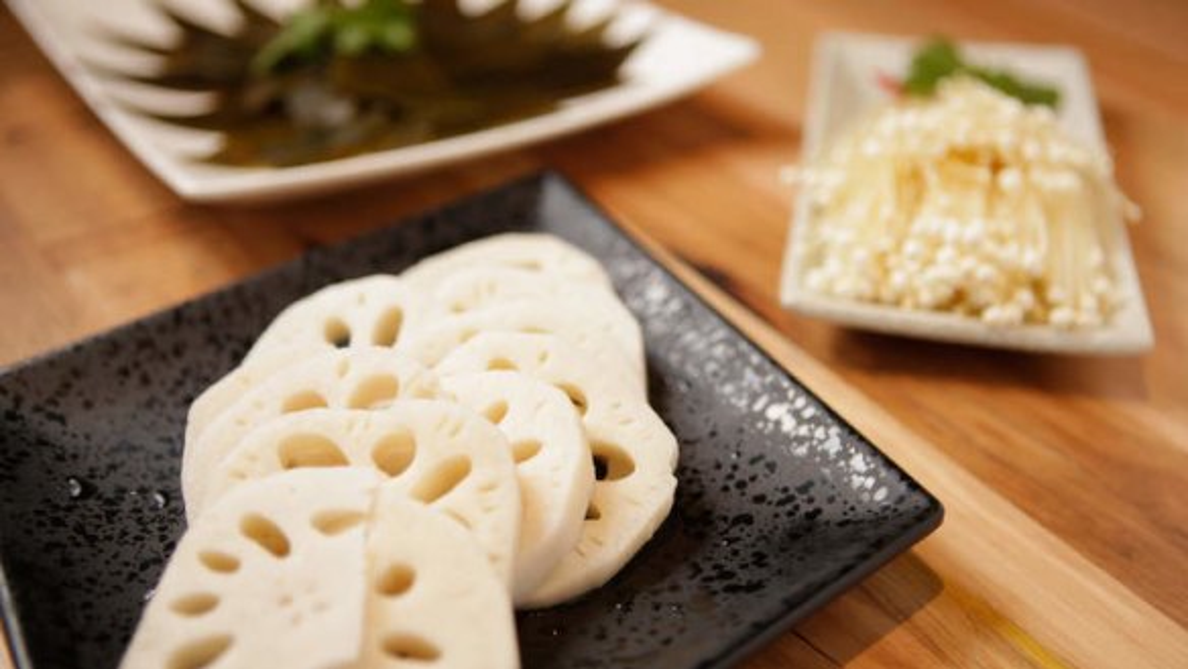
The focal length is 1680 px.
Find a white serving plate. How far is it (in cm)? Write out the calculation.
Pixel: (857, 98)
Edge pixels: (816, 45), (1105, 354)
Size in the image = sqrt((1105 - 816)^2 + (354 - 45)^2) = 423 px
True size ≈ 14.1 cm
Distance from the camera = focal length * true size / size in the image = 1680 * 14.1 / 423 = 56.0 cm
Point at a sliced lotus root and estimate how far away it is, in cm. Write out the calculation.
Pixel: (403, 458)
Edge pixels: (245, 438), (517, 487)
Size in the image = sqrt((517 - 245)^2 + (487 - 438)^2) = 276 px
True size ≈ 6.1 cm
Distance from the camera = focal length * true size / size in the image = 1680 * 6.1 / 276 = 37.1 cm
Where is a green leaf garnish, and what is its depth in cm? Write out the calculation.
Pixel: (953, 66)
Edge pixels: (912, 62), (1058, 94)
Size in the image = sqrt((1058 - 912)^2 + (94 - 62)^2) = 149 px
True size ≈ 5.0 cm
Distance from the camera = focal length * true size / size in the image = 1680 * 5.0 / 149 = 56.4 cm
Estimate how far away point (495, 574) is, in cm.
34.9
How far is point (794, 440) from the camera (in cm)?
40.8
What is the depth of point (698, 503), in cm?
39.9
